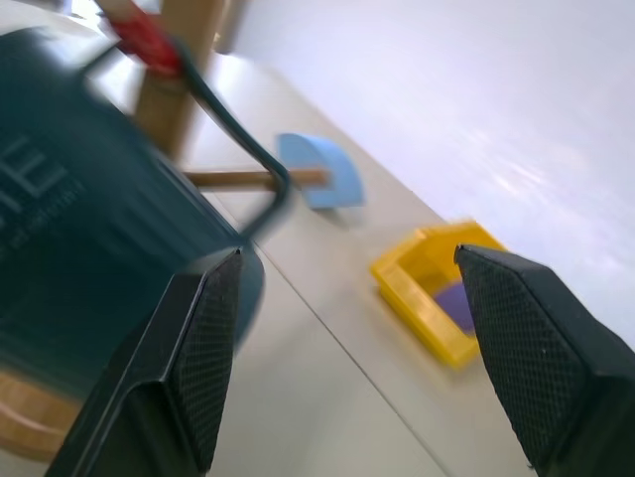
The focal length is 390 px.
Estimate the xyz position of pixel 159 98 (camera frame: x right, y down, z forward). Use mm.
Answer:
(-58, -53, 148)

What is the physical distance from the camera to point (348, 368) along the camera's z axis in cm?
33.5

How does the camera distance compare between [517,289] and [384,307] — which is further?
[384,307]

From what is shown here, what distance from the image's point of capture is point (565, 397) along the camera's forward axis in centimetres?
6.2

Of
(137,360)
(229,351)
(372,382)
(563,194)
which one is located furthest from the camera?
(563,194)

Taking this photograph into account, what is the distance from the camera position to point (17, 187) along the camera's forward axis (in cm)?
9.1

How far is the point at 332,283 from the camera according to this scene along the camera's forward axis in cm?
40.5

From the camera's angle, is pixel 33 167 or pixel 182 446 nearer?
pixel 182 446

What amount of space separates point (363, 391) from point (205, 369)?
277mm

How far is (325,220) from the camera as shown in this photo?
0.494 m

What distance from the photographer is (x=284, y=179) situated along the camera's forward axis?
16.2 cm

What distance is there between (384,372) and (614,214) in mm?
463

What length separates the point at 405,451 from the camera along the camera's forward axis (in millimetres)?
293

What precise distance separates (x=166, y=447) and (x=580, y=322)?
0.232ft

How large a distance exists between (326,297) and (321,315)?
0.025 metres

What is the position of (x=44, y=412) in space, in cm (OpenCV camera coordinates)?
(-14.5, 9.5, 20.9)

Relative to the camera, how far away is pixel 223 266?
85mm

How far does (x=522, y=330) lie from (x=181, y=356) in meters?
0.060

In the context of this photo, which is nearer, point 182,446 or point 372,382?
point 182,446

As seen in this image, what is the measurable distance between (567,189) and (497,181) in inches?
4.20

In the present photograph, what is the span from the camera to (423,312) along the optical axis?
14.81 inches

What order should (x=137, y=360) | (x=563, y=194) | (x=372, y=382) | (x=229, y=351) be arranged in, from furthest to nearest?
(x=563, y=194), (x=372, y=382), (x=229, y=351), (x=137, y=360)

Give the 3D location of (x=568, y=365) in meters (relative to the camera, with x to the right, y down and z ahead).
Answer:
(0.040, 0.020, 0.061)
